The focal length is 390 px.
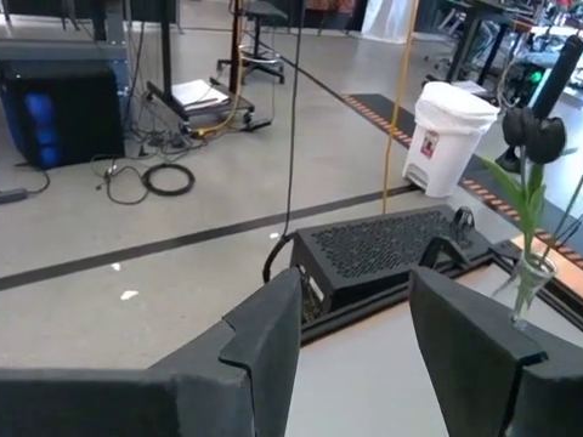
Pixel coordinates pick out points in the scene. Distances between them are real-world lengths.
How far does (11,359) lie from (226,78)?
2.505 m

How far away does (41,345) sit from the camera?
1351mm

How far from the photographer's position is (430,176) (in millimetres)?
2419

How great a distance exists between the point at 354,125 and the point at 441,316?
3238 millimetres

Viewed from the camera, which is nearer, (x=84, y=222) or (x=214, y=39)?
(x=84, y=222)

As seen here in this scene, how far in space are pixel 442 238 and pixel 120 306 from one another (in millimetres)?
1275

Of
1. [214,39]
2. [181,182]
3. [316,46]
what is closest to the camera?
[181,182]

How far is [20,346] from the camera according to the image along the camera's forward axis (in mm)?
1337

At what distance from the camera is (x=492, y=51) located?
3.900 m

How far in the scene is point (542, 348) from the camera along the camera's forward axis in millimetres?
60

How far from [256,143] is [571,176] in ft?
8.160

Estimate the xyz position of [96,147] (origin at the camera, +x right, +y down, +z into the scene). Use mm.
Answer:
(-1056, -387, 2207)

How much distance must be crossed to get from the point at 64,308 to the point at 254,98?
226.3cm

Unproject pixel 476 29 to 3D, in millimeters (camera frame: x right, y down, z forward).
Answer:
(1781, -1815, 3659)

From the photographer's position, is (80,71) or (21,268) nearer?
(21,268)

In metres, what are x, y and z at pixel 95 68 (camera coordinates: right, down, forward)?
(-0.964, -0.741, 2.001)

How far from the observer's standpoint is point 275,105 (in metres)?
3.269

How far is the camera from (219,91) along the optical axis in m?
2.781

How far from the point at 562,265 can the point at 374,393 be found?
0.501 m

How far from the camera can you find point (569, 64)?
2565 mm

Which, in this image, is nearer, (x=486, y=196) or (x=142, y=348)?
(x=142, y=348)

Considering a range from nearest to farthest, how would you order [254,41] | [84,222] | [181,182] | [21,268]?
[21,268] → [84,222] → [181,182] → [254,41]

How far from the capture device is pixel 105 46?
209.4 centimetres
